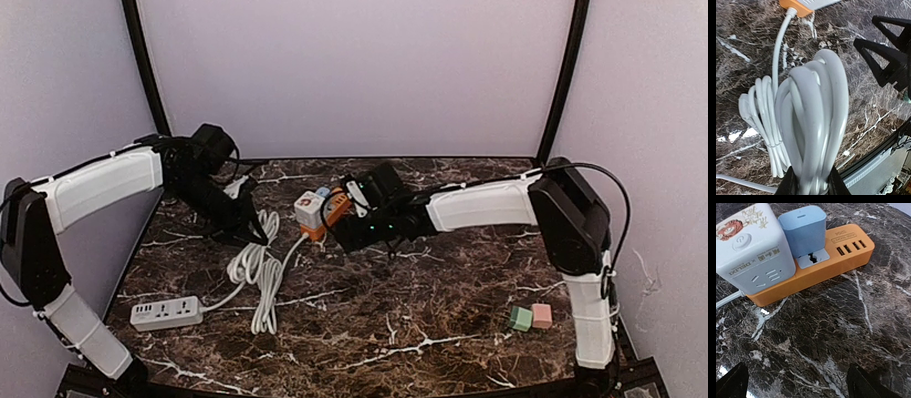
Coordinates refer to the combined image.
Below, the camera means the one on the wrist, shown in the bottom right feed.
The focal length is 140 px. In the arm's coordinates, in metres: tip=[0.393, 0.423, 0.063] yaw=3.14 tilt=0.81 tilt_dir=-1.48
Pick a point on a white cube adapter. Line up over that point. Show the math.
White cube adapter: at (751, 252)
Where the gripper would land: (803, 365)
Error right in the picture: about -0.025 m
Error up in the picture: about 0.074 m
Picture right, in the arm's axes = (cos(yaw), sin(yaw)) = (cos(3.14), sin(3.14)) = (-1.000, 0.002)
Picture up, in the arm's axes = (-sin(yaw), cos(yaw)) = (-0.002, -1.000)
Move = error right * picture right + error up * picture up = -0.025 * (-1.000, 0.002) + 0.074 * (-0.002, -1.000) = (0.025, -0.074) m
New position = tip + move = (0.393, 0.423) + (0.025, -0.074) = (0.418, 0.349) m
Length of the move = sqrt(0.025^2 + (-0.074)^2) = 0.078 m
Lined up before moving (within 0.02 m)? 0.078 >= 0.02, so no
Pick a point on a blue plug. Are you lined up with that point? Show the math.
Blue plug: at (803, 231)
Where the gripper would land: (803, 365)
Error right in the picture: about 0.008 m
Error up in the picture: about 0.112 m
Picture right, in the arm's axes = (cos(yaw), sin(yaw)) = (cos(3.14), sin(3.14)) = (-1.000, 0.002)
Picture up, in the arm's axes = (-sin(yaw), cos(yaw)) = (-0.002, -1.000)
Move = error right * picture right + error up * picture up = 0.008 * (-1.000, 0.002) + 0.112 * (-0.002, -1.000) = (-0.008, -0.112) m
New position = tip + move = (0.393, 0.423) + (-0.008, -0.112) = (0.385, 0.311) m
Length of the move = sqrt((-0.008)^2 + (-0.112)^2) = 0.112 m
Lined up (within 0.02 m)? 0.112 >= 0.02, so no
